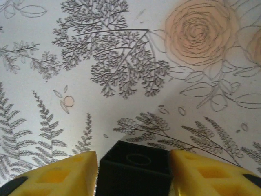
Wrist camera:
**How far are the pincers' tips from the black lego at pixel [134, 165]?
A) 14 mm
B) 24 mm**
B)

